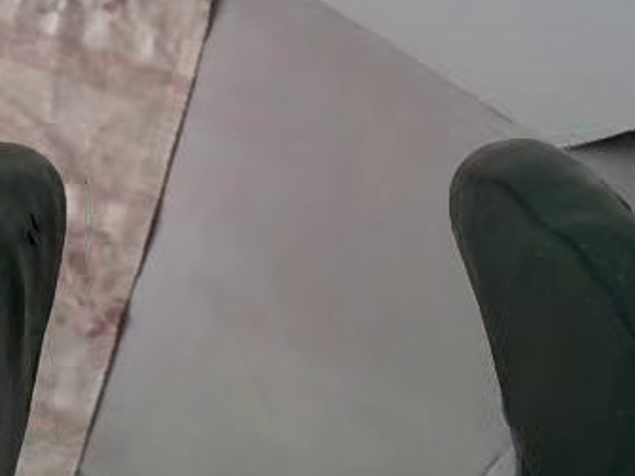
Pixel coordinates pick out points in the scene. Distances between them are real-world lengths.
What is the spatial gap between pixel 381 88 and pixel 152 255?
0.260 metres

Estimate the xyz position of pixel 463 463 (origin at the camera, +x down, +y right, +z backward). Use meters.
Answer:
(0.187, 0.119, -0.689)

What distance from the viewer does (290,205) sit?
0.692 metres

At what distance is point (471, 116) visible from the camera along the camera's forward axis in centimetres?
65.7

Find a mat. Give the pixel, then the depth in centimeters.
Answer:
(8, 118), 72.5 centimeters

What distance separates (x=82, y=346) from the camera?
0.730 m

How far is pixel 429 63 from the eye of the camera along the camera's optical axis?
637 millimetres

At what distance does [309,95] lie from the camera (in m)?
0.681

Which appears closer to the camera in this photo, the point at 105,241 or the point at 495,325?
the point at 495,325

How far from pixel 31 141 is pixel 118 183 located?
0.102 metres

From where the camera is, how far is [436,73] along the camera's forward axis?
0.657 m

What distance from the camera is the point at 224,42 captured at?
0.689m

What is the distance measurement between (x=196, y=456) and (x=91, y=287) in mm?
184

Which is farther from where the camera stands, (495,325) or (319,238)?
(319,238)

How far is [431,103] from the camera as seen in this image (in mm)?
662

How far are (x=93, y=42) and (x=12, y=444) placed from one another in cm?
68.7

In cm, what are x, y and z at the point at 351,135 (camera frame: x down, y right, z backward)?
(-9.1, 2.9, -67.8)

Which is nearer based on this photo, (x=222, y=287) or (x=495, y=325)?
(x=495, y=325)
